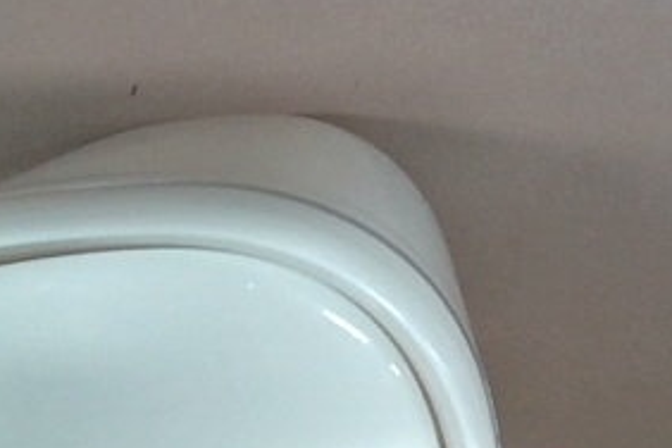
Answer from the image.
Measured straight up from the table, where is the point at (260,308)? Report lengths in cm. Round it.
13
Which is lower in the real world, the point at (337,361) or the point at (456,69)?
point at (456,69)
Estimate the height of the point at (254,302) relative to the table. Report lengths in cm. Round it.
13
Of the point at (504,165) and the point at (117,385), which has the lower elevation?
point at (504,165)
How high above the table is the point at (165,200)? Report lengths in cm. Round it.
13
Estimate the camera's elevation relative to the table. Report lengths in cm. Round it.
26
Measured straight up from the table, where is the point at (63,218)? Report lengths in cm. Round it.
13
